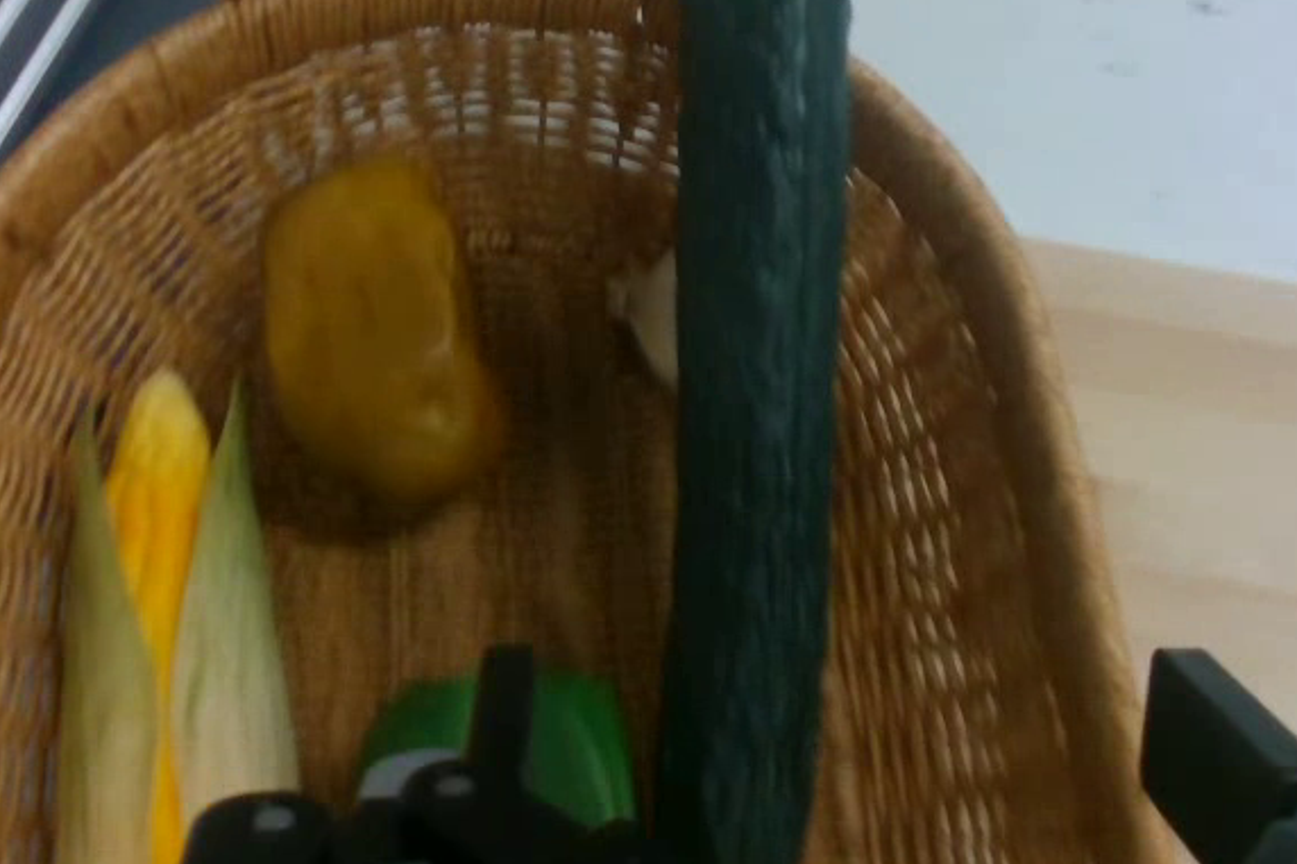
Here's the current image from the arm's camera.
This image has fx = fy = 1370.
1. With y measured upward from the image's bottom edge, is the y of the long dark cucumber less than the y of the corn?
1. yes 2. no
2.
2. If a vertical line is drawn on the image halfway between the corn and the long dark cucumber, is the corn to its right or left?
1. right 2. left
2.
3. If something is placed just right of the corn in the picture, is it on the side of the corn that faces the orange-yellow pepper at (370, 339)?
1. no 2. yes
2.
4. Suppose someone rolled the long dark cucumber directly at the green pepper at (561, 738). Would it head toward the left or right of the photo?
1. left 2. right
1.
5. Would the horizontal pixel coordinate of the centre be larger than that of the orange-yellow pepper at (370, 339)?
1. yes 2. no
1.
